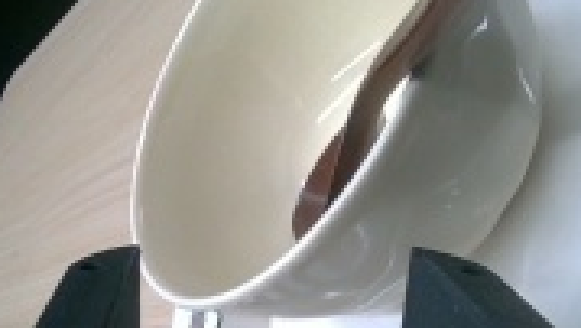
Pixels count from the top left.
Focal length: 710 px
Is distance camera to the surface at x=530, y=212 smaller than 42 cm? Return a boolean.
true
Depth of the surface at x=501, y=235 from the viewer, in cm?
18.8 cm
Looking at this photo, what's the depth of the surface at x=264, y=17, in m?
0.228 m
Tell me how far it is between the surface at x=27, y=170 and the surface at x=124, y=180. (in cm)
22.9 cm
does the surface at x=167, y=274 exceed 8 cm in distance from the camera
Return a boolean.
true
